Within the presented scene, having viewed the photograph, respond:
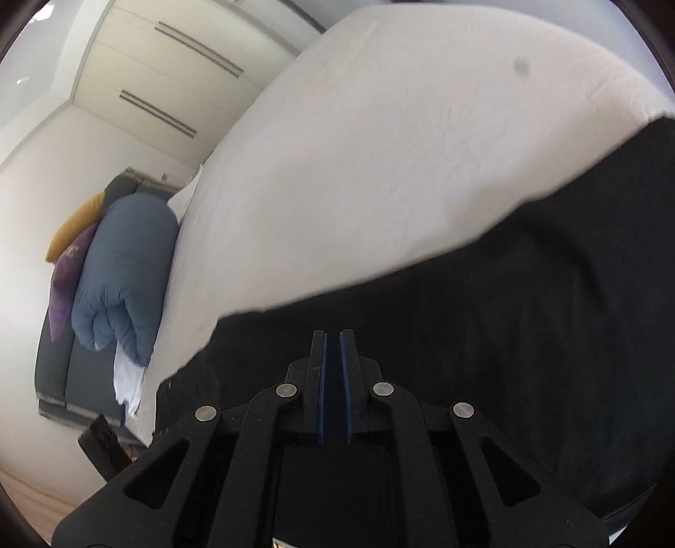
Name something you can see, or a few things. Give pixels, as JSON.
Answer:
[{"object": "black fabric", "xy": [484, 337]}]

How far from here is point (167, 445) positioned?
5.0 centimetres
